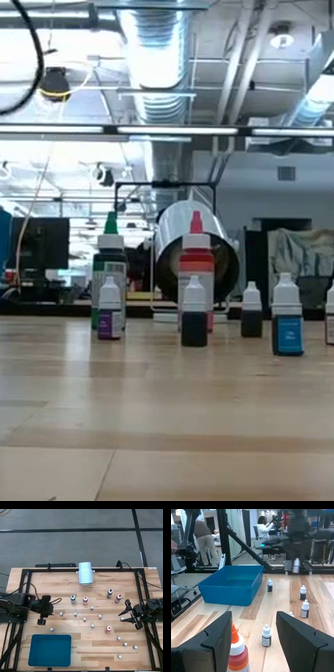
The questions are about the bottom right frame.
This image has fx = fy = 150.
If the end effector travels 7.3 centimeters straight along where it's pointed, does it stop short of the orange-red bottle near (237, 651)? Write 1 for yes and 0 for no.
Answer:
0
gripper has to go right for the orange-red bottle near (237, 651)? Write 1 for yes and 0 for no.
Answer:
0
